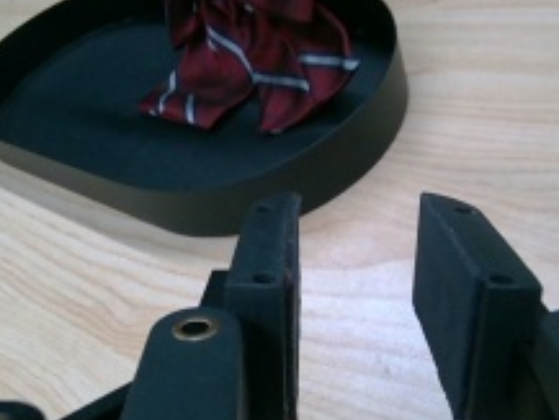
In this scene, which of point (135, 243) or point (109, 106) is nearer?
point (135, 243)

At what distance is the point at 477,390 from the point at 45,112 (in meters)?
0.351

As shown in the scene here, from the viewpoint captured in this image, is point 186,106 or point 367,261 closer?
point 367,261

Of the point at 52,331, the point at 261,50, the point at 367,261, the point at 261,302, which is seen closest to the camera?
the point at 261,302

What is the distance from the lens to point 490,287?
0.071m

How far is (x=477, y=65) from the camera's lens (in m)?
0.259

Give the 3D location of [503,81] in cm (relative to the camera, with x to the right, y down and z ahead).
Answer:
(10.0, -5.8, 24.6)

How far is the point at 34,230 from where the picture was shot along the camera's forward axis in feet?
0.947

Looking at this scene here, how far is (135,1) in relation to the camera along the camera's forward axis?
408mm

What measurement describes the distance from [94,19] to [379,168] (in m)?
0.283

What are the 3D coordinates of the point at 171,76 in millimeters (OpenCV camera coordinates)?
(-62, -78, 330)

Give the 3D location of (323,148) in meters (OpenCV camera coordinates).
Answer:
(0.017, -0.023, 0.212)

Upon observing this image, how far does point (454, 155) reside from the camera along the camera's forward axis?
226mm

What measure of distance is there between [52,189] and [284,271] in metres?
0.262

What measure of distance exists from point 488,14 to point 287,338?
0.856 ft

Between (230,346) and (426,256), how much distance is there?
47 millimetres

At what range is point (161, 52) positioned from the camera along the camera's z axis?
366 mm

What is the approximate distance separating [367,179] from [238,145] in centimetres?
7.2

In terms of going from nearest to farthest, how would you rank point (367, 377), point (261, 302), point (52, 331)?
1. point (261, 302)
2. point (367, 377)
3. point (52, 331)

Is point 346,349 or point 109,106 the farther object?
point 109,106

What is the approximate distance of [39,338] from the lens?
9.29 inches

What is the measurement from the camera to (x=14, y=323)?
0.812ft

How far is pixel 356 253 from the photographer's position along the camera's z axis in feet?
0.687
